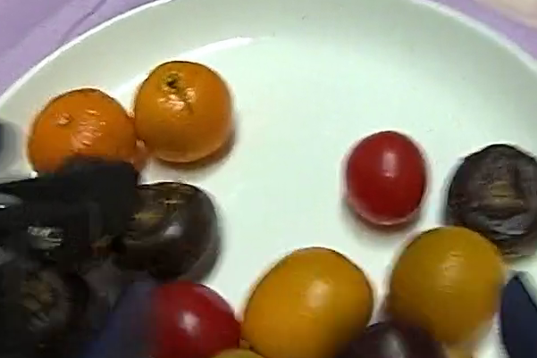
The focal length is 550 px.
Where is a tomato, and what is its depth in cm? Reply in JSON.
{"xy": [387, 173], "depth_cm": 18.1}
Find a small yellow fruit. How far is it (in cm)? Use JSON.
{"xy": [447, 278], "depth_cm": 15.0}
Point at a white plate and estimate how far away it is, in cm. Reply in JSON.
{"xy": [323, 65], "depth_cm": 24.7}
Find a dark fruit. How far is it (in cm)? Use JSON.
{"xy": [501, 189], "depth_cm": 17.7}
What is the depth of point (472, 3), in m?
0.292
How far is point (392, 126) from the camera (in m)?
0.226
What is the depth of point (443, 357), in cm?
13.3
